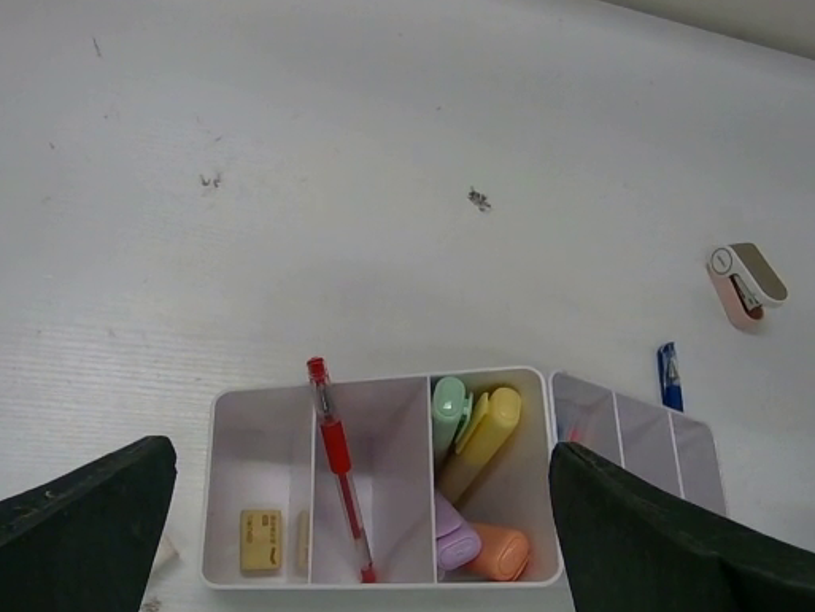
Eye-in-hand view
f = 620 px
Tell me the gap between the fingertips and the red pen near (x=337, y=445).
14.8 centimeters
